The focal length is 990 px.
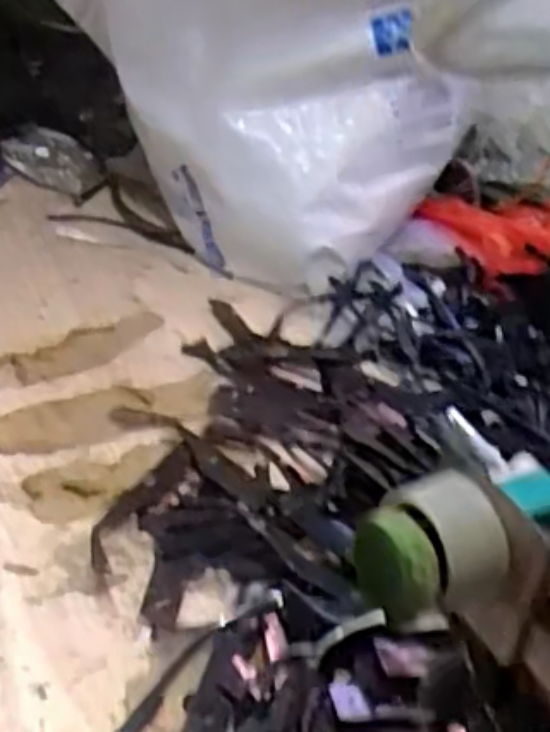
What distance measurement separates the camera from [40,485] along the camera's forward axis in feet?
2.116

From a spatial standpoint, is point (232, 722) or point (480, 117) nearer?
point (232, 722)

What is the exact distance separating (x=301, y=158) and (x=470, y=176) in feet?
0.971

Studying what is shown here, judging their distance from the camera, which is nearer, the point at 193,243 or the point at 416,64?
the point at 416,64

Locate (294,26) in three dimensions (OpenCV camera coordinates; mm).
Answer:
(17, -295, 842)

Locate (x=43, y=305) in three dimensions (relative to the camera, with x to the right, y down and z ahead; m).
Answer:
(-0.193, -0.051, 0.817)

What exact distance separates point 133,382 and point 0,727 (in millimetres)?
305

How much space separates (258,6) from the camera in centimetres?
82.9

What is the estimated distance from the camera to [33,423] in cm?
69.8

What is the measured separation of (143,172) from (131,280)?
162 mm

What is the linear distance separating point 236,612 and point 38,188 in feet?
1.859

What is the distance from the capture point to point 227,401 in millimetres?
744

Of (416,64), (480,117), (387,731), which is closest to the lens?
(387,731)

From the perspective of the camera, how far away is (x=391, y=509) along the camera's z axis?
191 millimetres

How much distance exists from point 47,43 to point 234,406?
0.586 meters

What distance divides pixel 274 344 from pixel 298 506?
7.51 inches

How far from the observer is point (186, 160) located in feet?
2.825

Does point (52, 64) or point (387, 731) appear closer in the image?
point (387, 731)

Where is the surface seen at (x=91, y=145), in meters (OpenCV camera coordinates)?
(-0.190, -0.230, 1.008)

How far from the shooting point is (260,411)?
28.78 inches

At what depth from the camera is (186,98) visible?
949 millimetres

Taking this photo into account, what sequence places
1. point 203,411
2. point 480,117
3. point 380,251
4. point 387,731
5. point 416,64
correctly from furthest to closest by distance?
point 480,117
point 380,251
point 416,64
point 203,411
point 387,731

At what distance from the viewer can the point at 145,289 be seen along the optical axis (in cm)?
87.2
